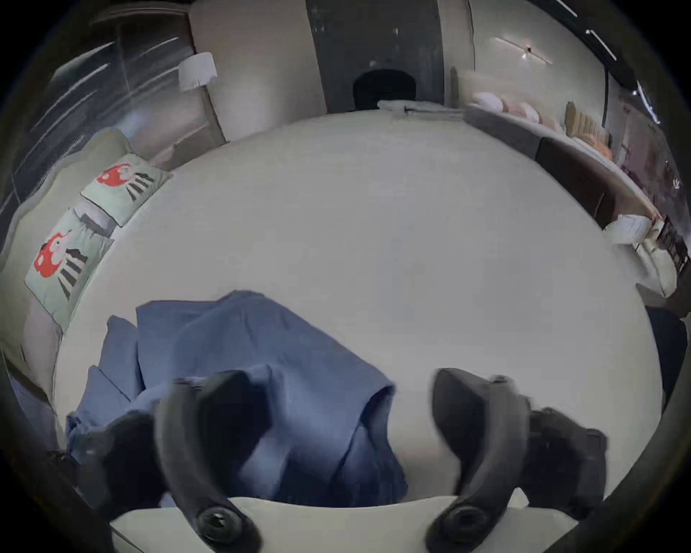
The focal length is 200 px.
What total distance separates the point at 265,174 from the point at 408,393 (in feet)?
1.395

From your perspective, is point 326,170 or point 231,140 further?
point 231,140

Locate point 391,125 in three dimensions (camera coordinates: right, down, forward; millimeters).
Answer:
(139, -464, 505)

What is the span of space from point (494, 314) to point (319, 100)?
105.10 inches

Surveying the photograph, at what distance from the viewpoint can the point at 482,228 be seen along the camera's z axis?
0.617ft

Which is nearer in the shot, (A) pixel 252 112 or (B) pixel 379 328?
(B) pixel 379 328

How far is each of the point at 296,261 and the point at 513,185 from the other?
358mm

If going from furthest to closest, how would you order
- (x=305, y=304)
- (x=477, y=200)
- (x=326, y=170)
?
1. (x=326, y=170)
2. (x=477, y=200)
3. (x=305, y=304)

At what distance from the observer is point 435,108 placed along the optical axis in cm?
56.0

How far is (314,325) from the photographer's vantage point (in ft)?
0.484

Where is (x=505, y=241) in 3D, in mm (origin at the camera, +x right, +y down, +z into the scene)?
(169, -39, 172)

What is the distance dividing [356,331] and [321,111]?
265.7 centimetres

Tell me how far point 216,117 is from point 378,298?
117.23 inches

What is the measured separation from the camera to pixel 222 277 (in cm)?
19.3

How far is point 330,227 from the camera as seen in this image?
0.215 m

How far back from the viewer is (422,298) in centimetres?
14.8

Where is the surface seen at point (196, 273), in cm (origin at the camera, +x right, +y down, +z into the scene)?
(-18.0, -0.5, 20.5)

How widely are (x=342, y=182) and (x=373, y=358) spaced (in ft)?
0.801

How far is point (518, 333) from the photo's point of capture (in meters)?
0.116

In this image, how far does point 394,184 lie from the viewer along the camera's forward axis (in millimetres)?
258

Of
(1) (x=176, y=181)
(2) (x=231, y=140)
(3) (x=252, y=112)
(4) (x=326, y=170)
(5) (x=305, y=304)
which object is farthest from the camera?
(2) (x=231, y=140)

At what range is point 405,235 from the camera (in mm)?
193
